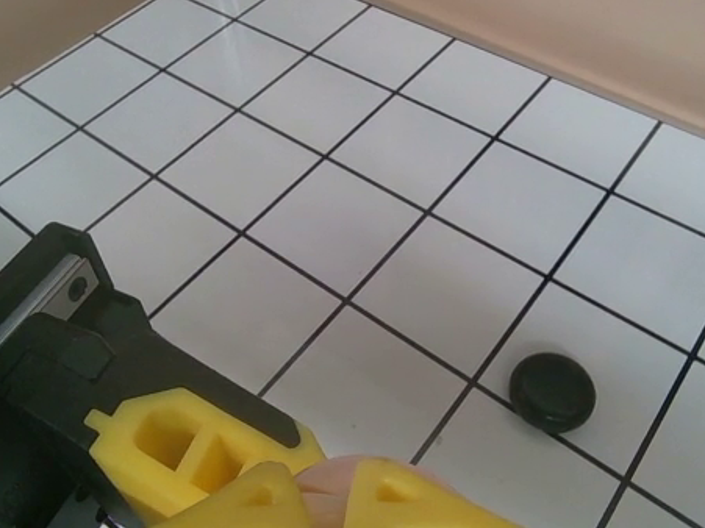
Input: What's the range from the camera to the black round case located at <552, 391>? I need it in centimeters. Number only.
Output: 36.6
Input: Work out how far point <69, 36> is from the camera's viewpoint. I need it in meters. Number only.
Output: 0.629
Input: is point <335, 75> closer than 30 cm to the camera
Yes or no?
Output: no
